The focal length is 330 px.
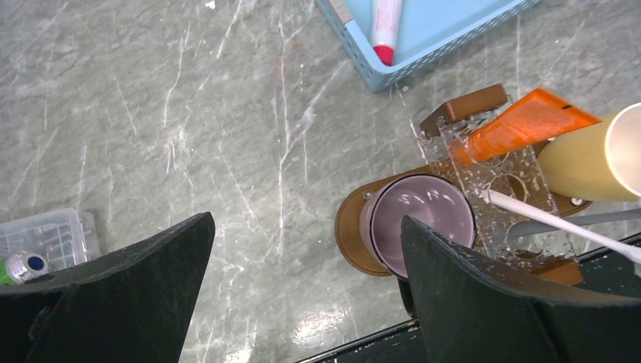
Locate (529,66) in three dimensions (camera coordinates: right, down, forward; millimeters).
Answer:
(260, -145, 400)

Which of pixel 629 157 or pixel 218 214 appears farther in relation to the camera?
pixel 218 214

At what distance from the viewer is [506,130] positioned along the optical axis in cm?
25.5

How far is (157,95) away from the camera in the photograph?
387 millimetres

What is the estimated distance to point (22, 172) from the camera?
375mm

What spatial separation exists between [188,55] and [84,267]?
369mm

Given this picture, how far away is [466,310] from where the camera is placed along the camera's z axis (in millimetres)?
84

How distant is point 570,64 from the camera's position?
401 mm

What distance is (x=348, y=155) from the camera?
15.15 inches

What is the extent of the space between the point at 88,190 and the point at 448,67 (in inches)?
17.79

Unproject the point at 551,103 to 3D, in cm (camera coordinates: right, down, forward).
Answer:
(15.0, -5.1, 20.9)

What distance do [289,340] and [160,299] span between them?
11.84 inches

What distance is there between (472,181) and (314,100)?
19.7 centimetres

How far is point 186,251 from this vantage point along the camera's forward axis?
0.118 metres

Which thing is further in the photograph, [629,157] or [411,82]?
[411,82]

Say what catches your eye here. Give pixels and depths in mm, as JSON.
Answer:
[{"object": "toothpaste", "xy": [529, 122], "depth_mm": 233}, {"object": "tray", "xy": [348, 242], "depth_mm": 349}, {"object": "thin white stick", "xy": [560, 222], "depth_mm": 245}]

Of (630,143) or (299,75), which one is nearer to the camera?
(630,143)

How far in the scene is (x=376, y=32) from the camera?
1.211ft
